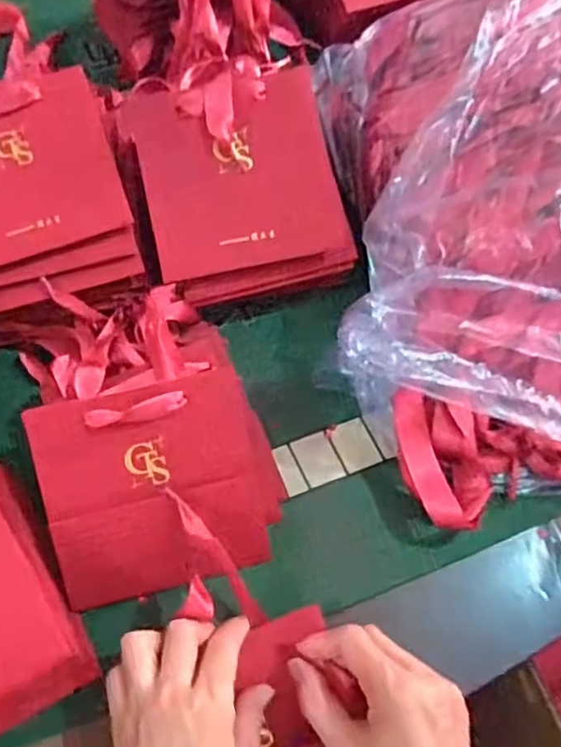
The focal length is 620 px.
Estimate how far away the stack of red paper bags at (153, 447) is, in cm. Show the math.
Opposite edges: (52, 289), (138, 598)
Real span: about 22.5 cm
Span in the image = sqrt((138 - 52)^2 + (598 - 289)^2) = 321 px
Depth = focal length * real span / span in the image = 620 * 22.5 / 321 = 43.5 cm
